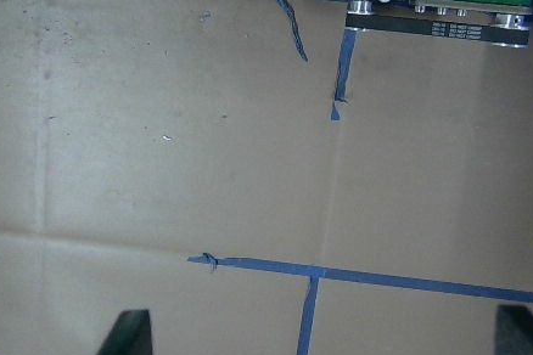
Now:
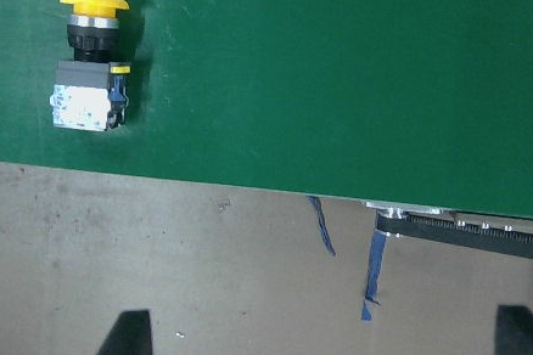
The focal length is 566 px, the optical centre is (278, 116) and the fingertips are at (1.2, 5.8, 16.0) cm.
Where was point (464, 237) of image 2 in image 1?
[424, 26]
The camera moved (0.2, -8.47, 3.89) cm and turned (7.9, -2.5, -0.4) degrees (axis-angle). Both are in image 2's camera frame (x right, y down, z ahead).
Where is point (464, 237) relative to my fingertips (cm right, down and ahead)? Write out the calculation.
Same point in image 1: (424, 26)
Lens distortion: small
With the camera's turn undone = (424, 26) rotated by (-7.9, 2.5, 0.4) degrees = (449, 105)
Shift in y = 105 − 237 = -132 px
Pixels from centre = 105 − 116 = -11 px
Depth = (focal length × move down − pixels from centre × move ahead) ÷ shift = (566 × (-8.47) − (-11) × 3.89) ÷ (-132) = (-4794.02 − (-42.79)) ÷ (-132) = -4751.23 ÷ (-132) = 36.0 cm
Right of the camera = (x − centre x) × depth ÷ focal length = (464 − 278) × 36.0 ÷ 566 = 11.8 cm
Down from the camera = (y − centre y) × depth ÷ focal length = (237 − 116) × 36.0 ÷ 566 = 7.7 cm
From the fingertips = (right, down, depth) − fingertips = (11.8, 7.7, 36.0) − (1.2, 5.8, 16.0) = (10.6, 1.9, 20.0) cm
Is that point where the fingertips would close? no
